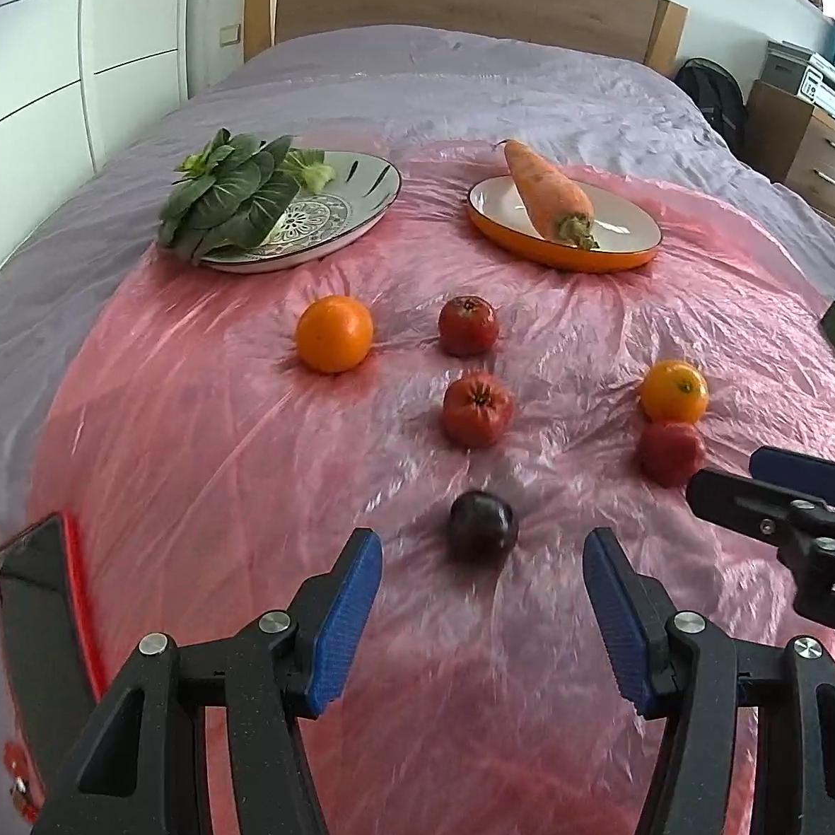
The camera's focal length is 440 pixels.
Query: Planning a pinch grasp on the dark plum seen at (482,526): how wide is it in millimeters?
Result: around 27 mm
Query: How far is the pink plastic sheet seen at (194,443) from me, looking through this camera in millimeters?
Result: around 165 mm
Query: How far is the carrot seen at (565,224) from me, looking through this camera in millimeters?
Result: around 290 mm
